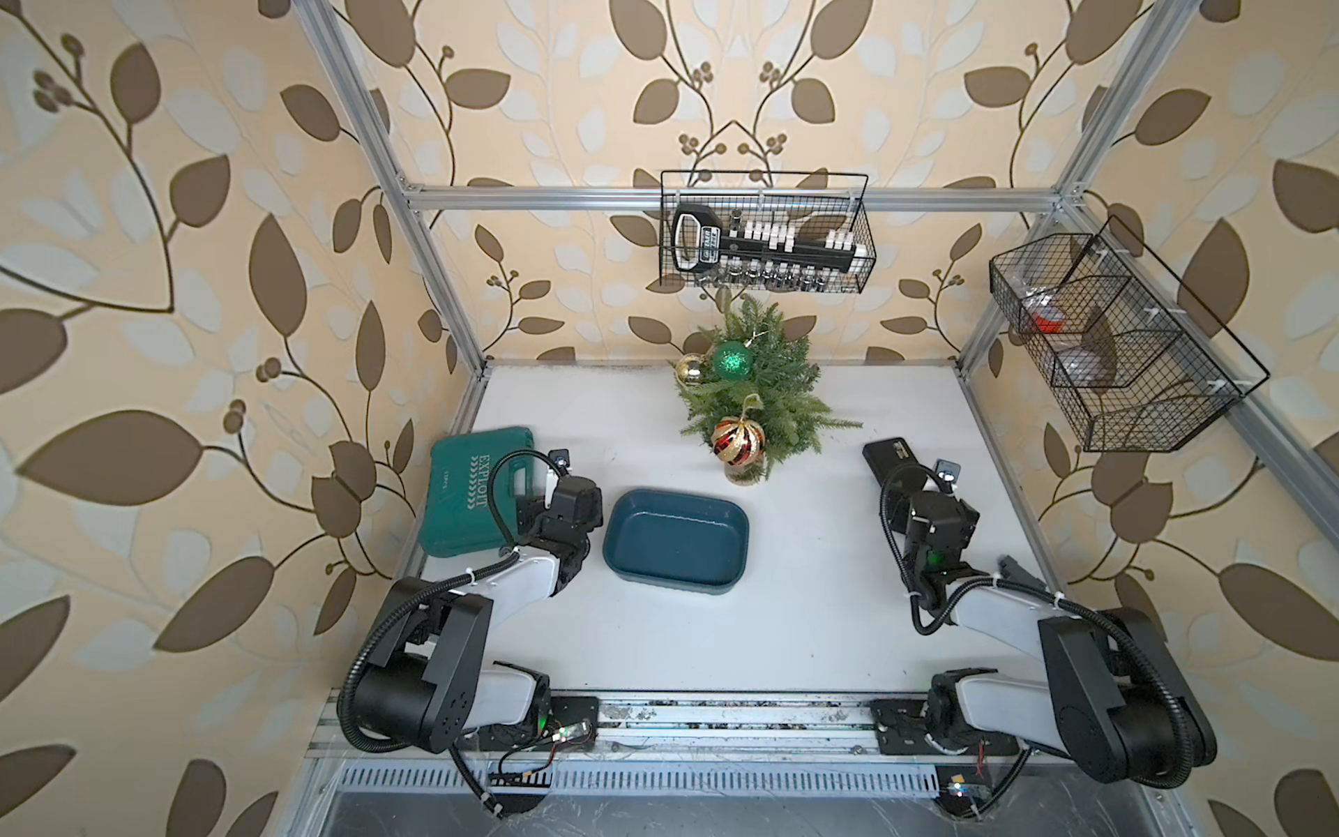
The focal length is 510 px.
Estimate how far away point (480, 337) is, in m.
1.227
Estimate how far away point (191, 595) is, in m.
0.565
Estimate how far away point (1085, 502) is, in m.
0.901
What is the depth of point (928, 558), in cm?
70.2
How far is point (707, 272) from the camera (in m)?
0.895
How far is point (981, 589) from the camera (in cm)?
60.7
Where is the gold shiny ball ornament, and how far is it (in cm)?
(691, 370), 79.8 cm
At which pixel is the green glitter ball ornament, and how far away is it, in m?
(734, 360), 0.718 m
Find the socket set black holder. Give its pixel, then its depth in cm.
(699, 243), 86.8 cm
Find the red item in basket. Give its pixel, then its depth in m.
(1047, 319), 0.827 m
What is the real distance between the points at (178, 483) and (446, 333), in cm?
65.4
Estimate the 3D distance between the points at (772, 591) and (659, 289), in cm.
65.5
